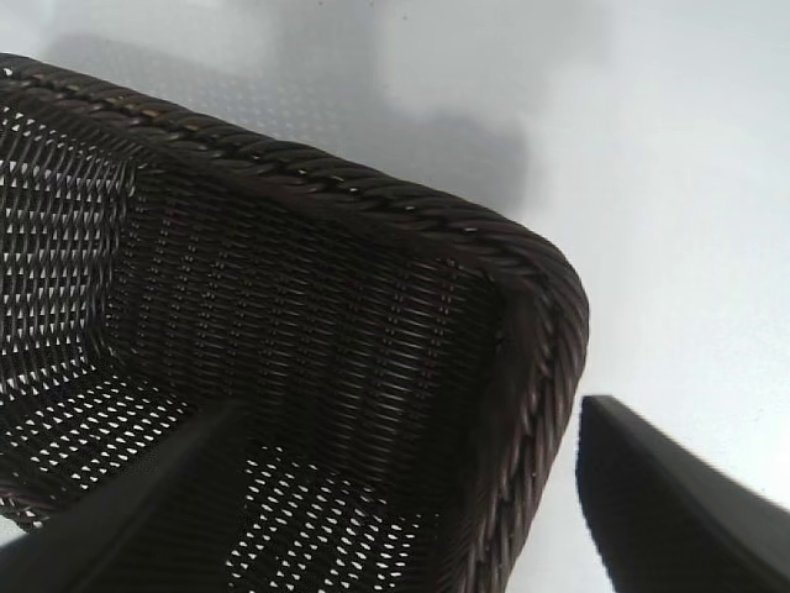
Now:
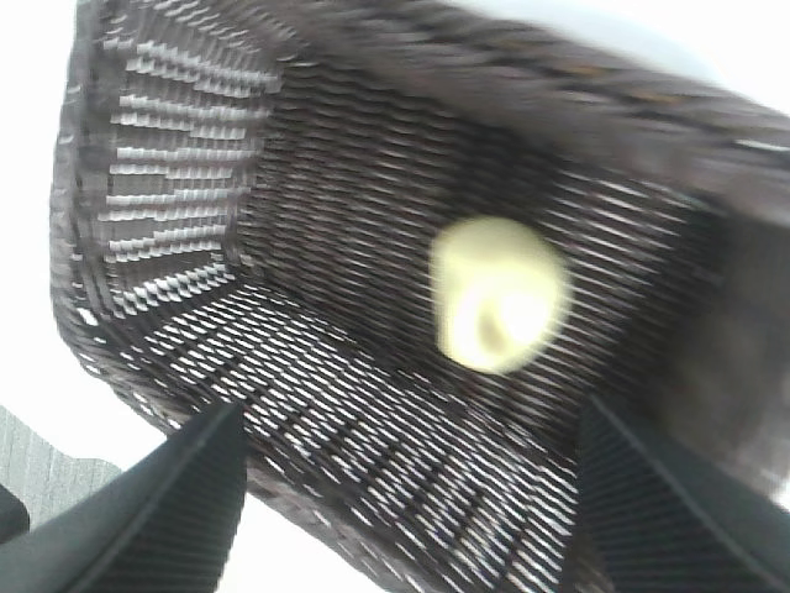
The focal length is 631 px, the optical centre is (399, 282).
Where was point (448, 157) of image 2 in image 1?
[286, 246]
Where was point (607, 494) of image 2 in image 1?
on the gripper
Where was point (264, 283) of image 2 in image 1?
[129, 372]
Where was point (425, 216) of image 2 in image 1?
[270, 299]
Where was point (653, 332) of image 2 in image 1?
[463, 386]
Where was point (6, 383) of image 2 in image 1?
out of view
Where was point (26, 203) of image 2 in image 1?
out of view
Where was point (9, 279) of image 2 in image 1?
out of view
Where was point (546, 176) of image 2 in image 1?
[366, 258]
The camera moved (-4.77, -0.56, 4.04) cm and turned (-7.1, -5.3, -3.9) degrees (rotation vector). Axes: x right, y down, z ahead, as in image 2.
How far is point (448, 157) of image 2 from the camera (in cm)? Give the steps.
In image 1: (286, 246)
Lens distortion: small
With the camera's turn undone = (286, 246) rotated by (7.1, 5.3, 3.9) degrees = (350, 162)
Shift in x = 350 - 448 = -98 px
Pixels from centre = 350 - 399 = -49 px
Depth = (focal length * move right - pixels from centre * move ahead) / shift = (631 * (-4.77) - (-49) * 4.04) / (-98) = (-3009.87 - (-197.96)) / (-98) = -2811.91 / (-98) = 28.7 cm
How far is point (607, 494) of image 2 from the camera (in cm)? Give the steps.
In image 1: it moves with the camera, so can't triangulate
Depth ~ 10.7 cm
